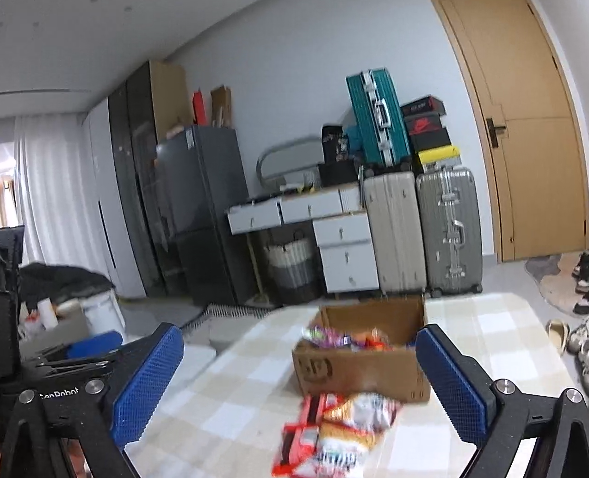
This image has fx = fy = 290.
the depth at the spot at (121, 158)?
about 2.67 m

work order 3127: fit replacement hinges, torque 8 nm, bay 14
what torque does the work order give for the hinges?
the work order gives a torque of 8 nm.

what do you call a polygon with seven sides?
a heptagon

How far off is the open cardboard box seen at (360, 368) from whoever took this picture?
about 0.38 m

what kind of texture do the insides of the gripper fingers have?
blue with a fine bumpy texture

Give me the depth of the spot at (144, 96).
about 2.33 m

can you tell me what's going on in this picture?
a two-fingered gripper is facing a table with an open cardboard box and some packaged items on it, in a room with suitcases, a fridge and a white desk behind.

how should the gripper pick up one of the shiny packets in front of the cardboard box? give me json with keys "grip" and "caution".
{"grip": "pinch gently by an edge of the packet", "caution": "don't squeeze hard, the wrapper could tear or the contents get crushed"}

